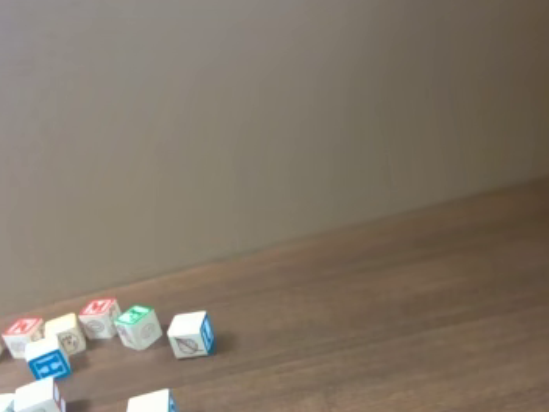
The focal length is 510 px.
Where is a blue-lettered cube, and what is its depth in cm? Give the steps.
Position in the image: (191, 330)
Edges: (169, 338), (212, 332)
Size in pixels = sqrt((212 - 169)^2 + (338 - 332)^2) = 43 px
Real size ≈ 3.8 cm
Depth = focal length * real size / size in pixels = 510 * 3.8 / 43 = 45.1 cm
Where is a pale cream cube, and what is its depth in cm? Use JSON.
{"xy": [38, 406], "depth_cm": 39.5}
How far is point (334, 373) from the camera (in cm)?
39.4
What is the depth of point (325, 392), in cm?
37.6
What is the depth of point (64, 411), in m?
0.41
